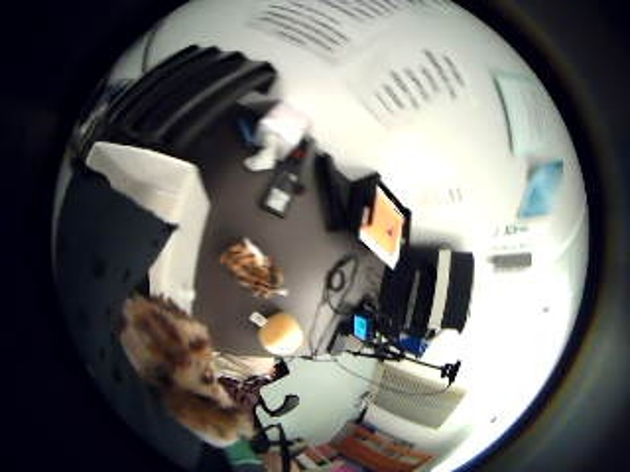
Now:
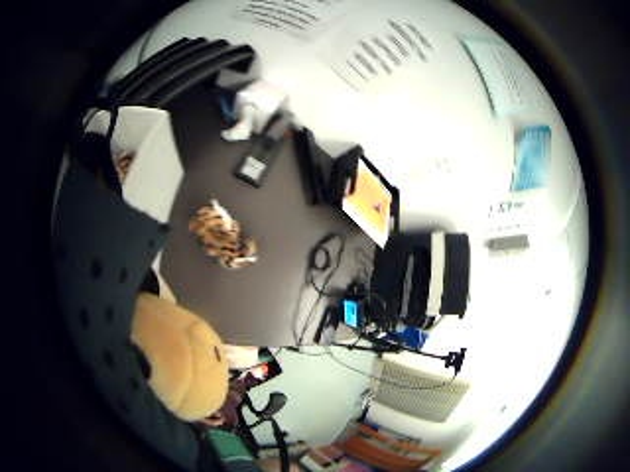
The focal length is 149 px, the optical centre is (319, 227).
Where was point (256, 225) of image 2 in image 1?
[282, 254]
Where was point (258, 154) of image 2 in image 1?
[283, 184]
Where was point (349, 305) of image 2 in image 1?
[359, 321]
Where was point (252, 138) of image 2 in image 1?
[276, 168]
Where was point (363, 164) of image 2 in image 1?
[380, 191]
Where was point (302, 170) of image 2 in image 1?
[322, 196]
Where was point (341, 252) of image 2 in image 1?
[355, 273]
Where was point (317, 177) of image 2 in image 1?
[337, 204]
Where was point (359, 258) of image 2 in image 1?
[370, 277]
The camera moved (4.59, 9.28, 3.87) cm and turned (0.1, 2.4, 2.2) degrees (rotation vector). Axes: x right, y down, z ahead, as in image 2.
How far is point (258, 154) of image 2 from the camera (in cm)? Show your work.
Match in image 1: (283, 184)
Lens distortion: too large to triangulate
Estimated depth: about 39.1 cm
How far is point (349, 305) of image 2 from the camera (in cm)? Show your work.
Match in image 1: (359, 321)
Lens distortion: too large to triangulate
Estimated depth: about 49.7 cm
